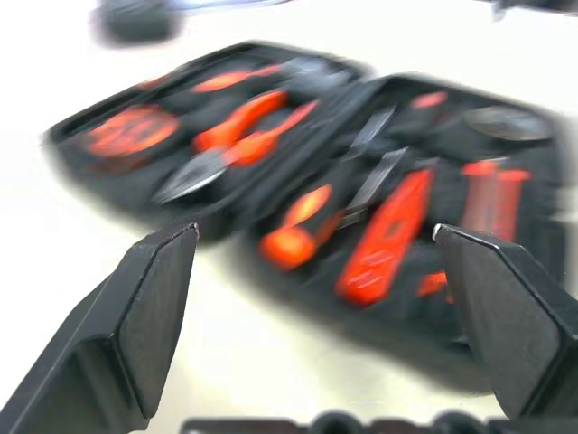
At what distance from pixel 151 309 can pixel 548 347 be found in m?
0.073

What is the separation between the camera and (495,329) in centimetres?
7.5

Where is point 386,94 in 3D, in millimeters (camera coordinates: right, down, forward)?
(77, -98, 279)

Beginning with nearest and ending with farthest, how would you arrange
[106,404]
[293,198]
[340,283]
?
[106,404]
[340,283]
[293,198]

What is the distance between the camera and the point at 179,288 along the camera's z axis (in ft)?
0.283

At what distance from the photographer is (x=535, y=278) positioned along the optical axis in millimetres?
68

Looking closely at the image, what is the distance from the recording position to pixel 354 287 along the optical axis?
148mm

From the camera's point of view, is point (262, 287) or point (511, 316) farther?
point (262, 287)

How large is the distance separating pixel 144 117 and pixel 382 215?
0.168 meters

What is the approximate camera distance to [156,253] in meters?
0.074

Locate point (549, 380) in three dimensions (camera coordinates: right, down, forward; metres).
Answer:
(0.046, 0.028, 0.061)

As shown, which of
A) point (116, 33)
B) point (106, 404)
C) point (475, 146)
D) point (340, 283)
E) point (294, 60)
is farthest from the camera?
point (116, 33)

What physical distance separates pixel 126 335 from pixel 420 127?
23.1 centimetres

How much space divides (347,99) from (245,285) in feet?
0.547

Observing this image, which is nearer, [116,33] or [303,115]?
[303,115]

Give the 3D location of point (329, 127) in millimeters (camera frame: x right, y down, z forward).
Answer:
(26, -58, 229)

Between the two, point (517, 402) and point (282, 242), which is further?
point (282, 242)

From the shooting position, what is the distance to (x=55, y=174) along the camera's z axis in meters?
0.199

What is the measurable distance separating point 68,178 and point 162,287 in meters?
0.160

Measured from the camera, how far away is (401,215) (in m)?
0.177

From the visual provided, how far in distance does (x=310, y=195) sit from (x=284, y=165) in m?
0.027

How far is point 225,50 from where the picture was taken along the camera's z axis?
0.322 m

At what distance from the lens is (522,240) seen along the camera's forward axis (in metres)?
0.169
